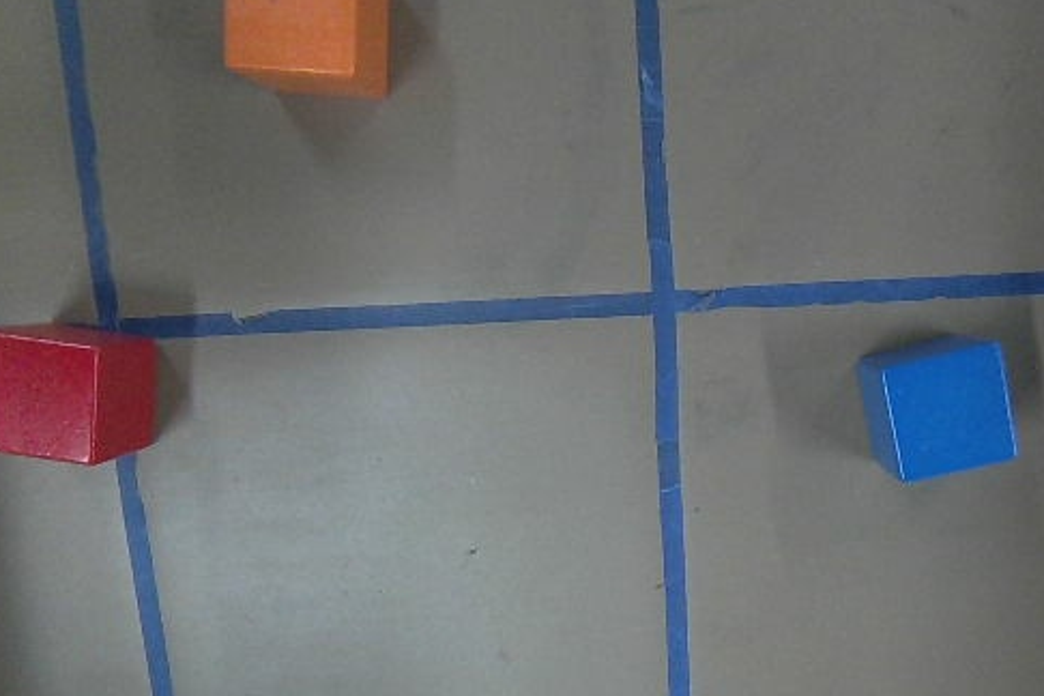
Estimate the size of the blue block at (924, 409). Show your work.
Physical size ≈ 5.7 cm
Endpoints: (869, 421), (1008, 392)
Apparent size = √((1008 − 869)² + (421 − 392)²) = 142 px
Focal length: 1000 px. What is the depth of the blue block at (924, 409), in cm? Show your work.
Distance from the camera = focal length × physical size / apparent size = 1000 × 5.7 / 142 = 40.1 cm
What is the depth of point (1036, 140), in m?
0.432
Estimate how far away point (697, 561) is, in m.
0.468
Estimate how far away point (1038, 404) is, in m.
0.455
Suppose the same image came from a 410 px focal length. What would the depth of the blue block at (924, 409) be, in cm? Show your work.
Distance from the camera = focal length × physical size / apparent size = 410 × 5.7 / 142 = 16.5 cm
